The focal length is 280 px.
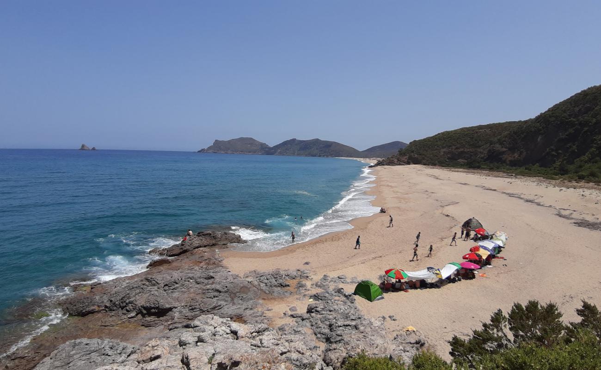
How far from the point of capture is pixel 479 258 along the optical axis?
58.7 feet

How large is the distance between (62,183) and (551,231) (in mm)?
72570

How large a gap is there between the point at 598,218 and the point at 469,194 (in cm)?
1510

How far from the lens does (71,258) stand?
21.1 m

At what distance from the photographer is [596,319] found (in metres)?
9.01

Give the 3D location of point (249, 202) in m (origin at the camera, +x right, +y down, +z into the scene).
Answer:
(-7.82, 2.65, 42.62)

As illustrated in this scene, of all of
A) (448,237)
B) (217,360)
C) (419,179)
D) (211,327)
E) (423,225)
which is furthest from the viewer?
(419,179)

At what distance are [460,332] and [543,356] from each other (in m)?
5.68

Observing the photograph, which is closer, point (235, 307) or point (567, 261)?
point (235, 307)

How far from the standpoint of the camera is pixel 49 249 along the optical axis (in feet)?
72.8

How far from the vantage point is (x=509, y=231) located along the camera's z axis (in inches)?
966

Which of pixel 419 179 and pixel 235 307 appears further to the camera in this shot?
pixel 419 179

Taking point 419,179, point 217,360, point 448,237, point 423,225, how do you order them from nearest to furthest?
1. point 217,360
2. point 448,237
3. point 423,225
4. point 419,179

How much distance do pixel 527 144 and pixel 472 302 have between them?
77.5 metres

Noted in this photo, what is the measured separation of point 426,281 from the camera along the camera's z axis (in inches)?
637

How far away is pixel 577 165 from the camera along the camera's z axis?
167 feet

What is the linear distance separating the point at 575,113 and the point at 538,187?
36516mm

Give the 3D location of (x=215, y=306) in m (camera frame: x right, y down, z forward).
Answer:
(-4.29, 6.13, 14.06)

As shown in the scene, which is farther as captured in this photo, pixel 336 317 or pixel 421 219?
pixel 421 219

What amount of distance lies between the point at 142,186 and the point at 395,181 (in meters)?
53.0

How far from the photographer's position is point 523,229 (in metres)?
24.7

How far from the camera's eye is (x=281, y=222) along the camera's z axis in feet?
107

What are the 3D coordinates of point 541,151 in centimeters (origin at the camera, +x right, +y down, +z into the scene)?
(5710, -806, 6606)
